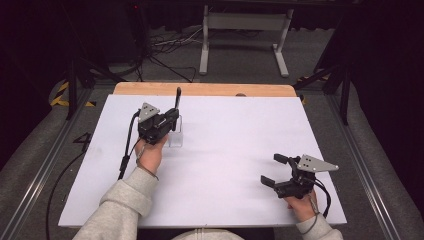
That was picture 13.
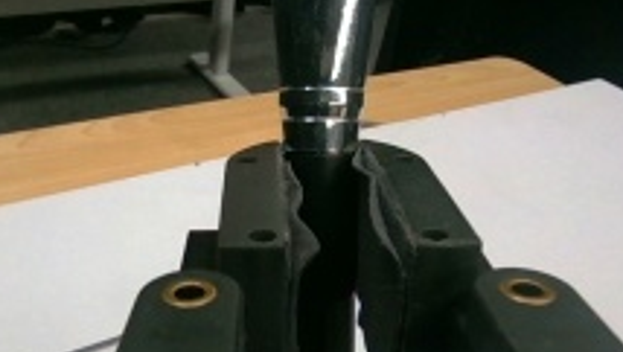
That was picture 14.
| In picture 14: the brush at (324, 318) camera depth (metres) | 0.096 |
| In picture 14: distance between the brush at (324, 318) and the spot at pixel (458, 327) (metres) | 0.025 |
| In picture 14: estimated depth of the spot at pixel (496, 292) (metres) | 0.073 |
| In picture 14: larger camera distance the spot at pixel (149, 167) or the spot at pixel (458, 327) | spot at pixel (149, 167) |
